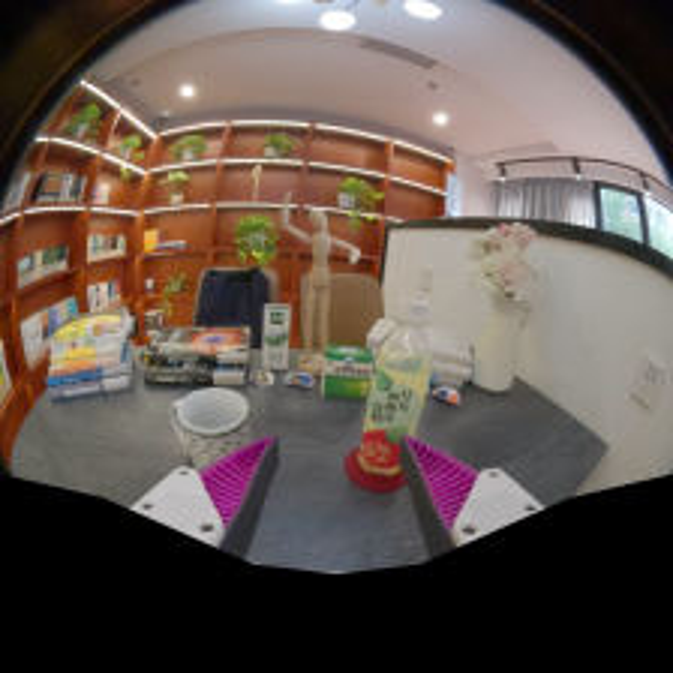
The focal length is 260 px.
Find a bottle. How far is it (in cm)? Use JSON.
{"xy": [398, 392], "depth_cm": 23.9}
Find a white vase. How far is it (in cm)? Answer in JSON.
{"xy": [497, 350], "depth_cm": 49.0}
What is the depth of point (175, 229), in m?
2.071
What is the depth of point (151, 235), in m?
1.949
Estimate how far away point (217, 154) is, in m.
1.869
